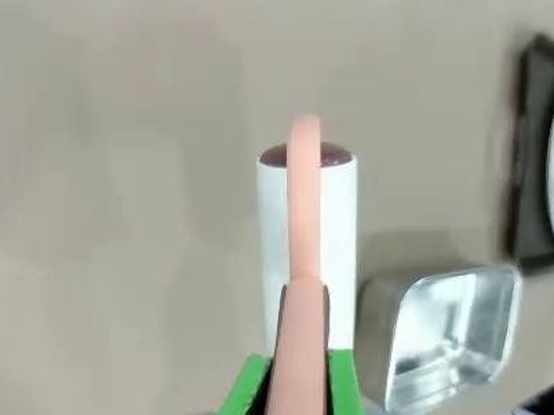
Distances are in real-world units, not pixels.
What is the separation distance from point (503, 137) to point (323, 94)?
25.7 centimetres

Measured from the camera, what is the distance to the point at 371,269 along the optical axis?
1.378 ft

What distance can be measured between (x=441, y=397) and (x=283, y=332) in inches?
13.30

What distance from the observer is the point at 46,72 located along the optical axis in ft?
0.856

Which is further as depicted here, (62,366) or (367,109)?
(367,109)

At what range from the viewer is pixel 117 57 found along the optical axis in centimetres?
28.3

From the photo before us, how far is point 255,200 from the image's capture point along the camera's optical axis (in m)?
0.349

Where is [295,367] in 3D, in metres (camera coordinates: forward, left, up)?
(0.133, -0.005, -0.044)

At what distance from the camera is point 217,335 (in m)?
0.344

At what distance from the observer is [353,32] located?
0.377m

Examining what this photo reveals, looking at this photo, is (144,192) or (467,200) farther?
(467,200)

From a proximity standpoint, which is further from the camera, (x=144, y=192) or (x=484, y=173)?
(x=484, y=173)

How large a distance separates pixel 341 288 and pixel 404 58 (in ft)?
0.896

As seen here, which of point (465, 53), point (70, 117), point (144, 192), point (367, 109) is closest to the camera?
point (70, 117)

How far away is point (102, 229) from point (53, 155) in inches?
2.15

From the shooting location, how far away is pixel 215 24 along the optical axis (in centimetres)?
31.5

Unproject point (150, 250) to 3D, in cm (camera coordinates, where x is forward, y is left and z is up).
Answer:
(31.1, 8.0, -2.6)

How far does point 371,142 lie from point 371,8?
0.366ft

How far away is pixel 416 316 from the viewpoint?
1.520 ft

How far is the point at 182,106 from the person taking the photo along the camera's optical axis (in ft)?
1.020

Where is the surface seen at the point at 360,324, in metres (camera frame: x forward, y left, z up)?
(0.413, -0.071, -0.099)

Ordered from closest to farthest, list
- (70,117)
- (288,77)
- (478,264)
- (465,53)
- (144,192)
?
(70,117), (144,192), (288,77), (465,53), (478,264)

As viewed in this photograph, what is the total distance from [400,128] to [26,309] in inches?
12.67
